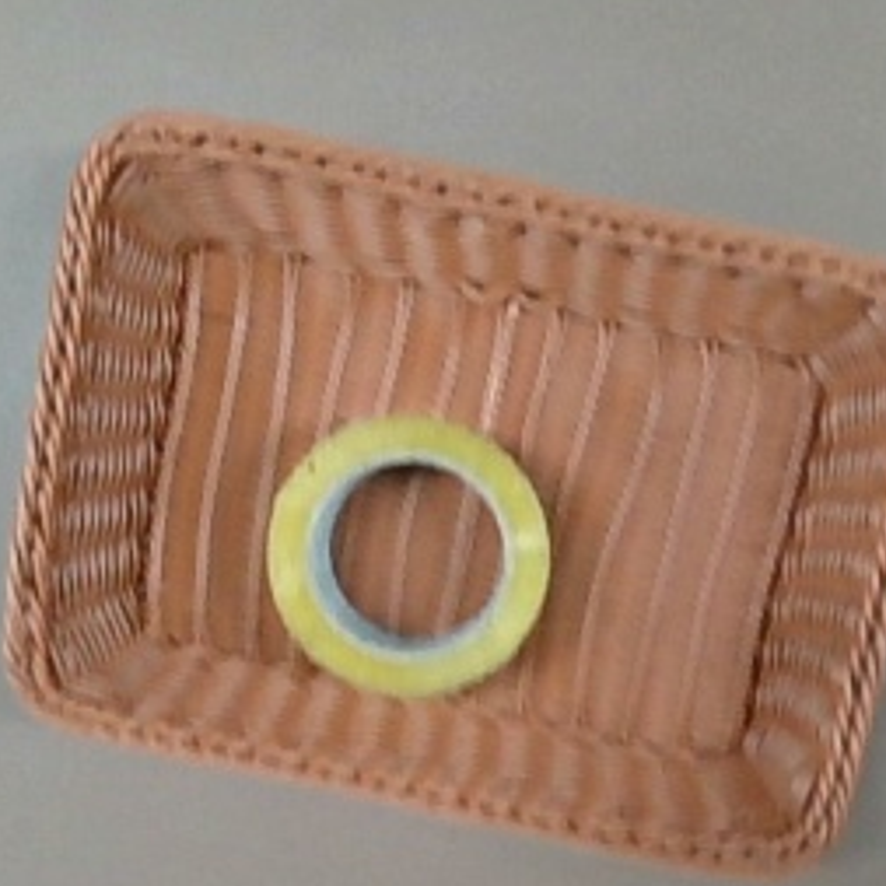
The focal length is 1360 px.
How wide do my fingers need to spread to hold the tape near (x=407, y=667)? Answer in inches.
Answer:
4.5 inches
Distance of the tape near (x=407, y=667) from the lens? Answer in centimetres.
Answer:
56.0 centimetres
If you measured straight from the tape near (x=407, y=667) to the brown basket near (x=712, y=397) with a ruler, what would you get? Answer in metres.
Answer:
0.173 metres
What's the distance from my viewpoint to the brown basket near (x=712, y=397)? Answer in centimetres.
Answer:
57.7 centimetres
